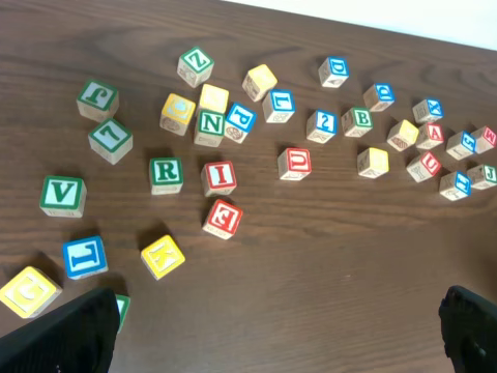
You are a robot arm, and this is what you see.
Someone told to hand over the left one of the blue-faced cube at x=278, y=103 and the yellow cube at x=163, y=257, as seen in this photo, gives the blue-faced cube at x=278, y=103. Was that wrong?
yes

Looking through the camera, which side of the blue-faced cube at x=278, y=103 does the yellow cube at x=163, y=257 not sit on, right or left?
right

